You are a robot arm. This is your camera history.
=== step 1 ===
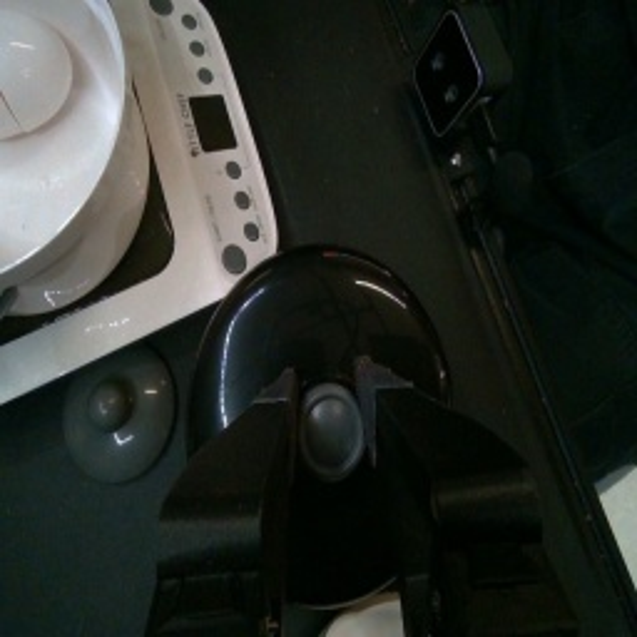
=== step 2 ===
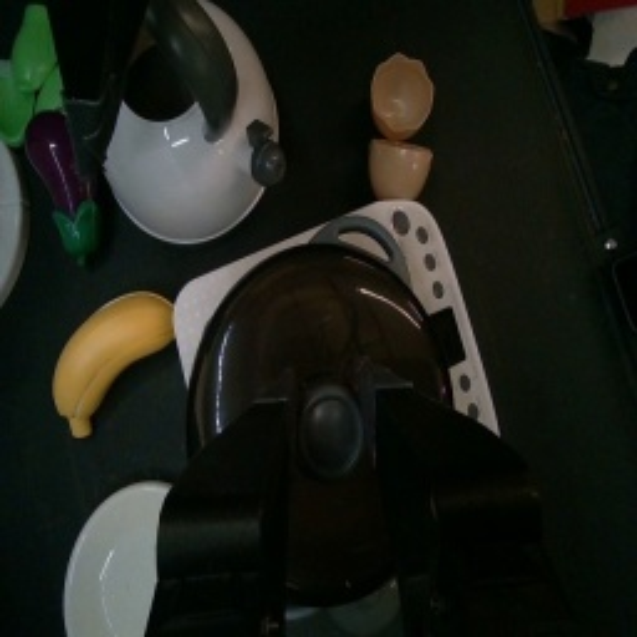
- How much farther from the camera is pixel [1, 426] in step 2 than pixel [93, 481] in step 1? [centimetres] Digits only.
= 8.1
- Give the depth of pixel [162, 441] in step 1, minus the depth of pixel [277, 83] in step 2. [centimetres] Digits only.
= -10.5
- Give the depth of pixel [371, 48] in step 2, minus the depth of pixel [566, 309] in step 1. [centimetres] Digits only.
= -26.7
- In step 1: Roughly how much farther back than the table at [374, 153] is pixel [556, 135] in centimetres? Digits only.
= 35.8
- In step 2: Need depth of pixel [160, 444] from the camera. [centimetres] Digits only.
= 27.4
